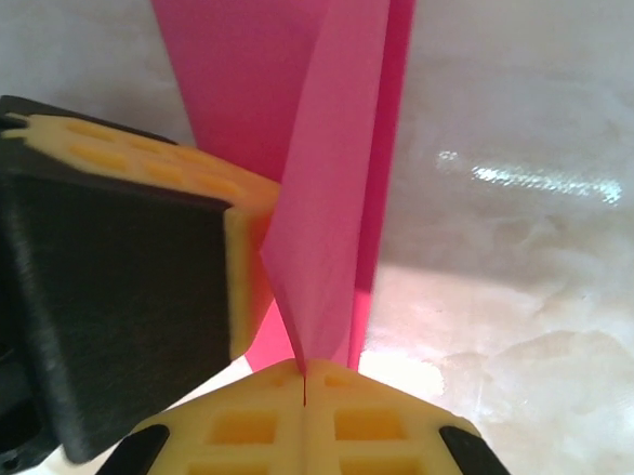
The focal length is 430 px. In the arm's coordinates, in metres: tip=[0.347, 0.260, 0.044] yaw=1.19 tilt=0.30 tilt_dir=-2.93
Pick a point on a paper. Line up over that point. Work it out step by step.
Paper: at (278, 50)
Spot straight below the gripper: (326, 315)
Offset right in the image: about -0.012 m
Offset up in the image: about 0.074 m
Image right, in the arm's axes = (cos(yaw), sin(yaw)) = (cos(1.19), sin(1.19)) = (0.372, 0.928)
Image up, in the arm's axes = (-sin(yaw), cos(yaw)) = (-0.928, 0.372)
Move = offset right * image right + offset up * image up = -0.012 * (0.372, 0.928) + 0.074 * (-0.928, 0.372) = (-0.073, 0.016) m
Goal = tip + move = (0.347, 0.260) + (-0.073, 0.016) = (0.274, 0.276) m
Distance to move = sqrt((-0.073)^2 + 0.016^2) = 0.075 m
Lined up before the move (within 0.02 m)? 0.075 >= 0.02, so no
